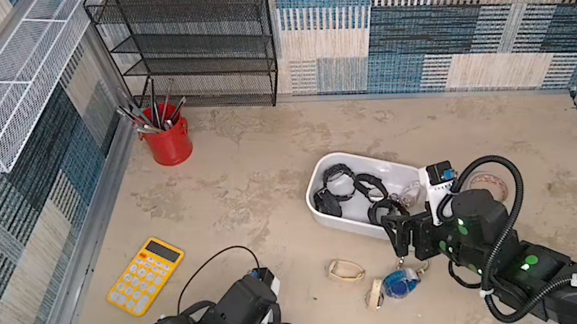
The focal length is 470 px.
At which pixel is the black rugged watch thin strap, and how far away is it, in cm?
(339, 180), 106.8 cm
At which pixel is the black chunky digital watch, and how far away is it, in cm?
(325, 202), 96.2 cm
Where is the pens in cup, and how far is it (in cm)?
(152, 120), 106.7 cm
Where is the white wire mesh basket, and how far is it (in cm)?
(60, 15), 91.6 cm
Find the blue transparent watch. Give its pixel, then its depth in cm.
(398, 283), 85.4 cm
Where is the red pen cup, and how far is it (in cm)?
(173, 146), 110.3 cm
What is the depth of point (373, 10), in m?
1.085
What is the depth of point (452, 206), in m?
0.642
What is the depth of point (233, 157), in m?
1.124
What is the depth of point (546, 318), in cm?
58.2
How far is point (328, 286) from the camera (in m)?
0.911
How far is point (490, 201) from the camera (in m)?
0.622
